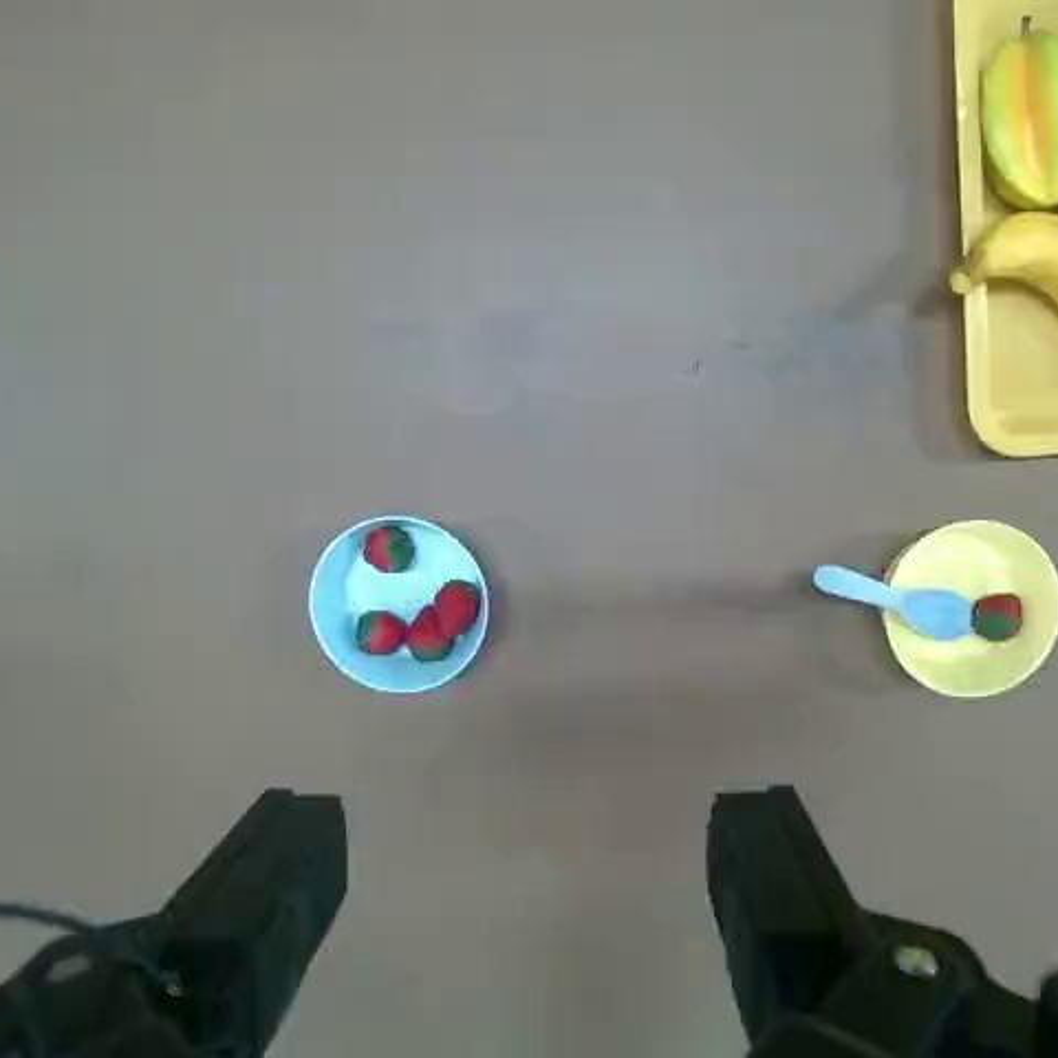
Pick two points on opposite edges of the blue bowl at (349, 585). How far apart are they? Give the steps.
Actual size ≈ 11.9 cm
Edges: (398, 516), (398, 691)
Apparent size = 691 - 516 = 175 px
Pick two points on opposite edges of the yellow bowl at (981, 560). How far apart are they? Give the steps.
Actual size ≈ 11.8 cm
Edges: (973, 521), (973, 697)
Apparent size = 697 - 521 = 176 px
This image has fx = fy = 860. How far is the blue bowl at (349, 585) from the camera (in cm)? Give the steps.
Distance from the camera = focal length × actual size / apparent size = 860 × 11.9 / 175 = 58.5 cm
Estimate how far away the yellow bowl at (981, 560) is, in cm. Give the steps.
Distance from the camera = focal length × actual size / apparent size = 860 × 11.8 / 176 = 57.7 cm
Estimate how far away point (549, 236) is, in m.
0.581
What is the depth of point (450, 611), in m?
0.575
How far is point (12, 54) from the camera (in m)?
0.570
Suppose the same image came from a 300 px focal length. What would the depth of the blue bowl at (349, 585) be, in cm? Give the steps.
Distance from the camera = focal length × actual size / apparent size = 300 × 11.9 / 175 = 20.4 cm
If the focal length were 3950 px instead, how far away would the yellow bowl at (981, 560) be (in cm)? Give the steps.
Distance from the camera = focal length × actual size / apparent size = 3950 × 11.8 / 176 = 264.8 cm
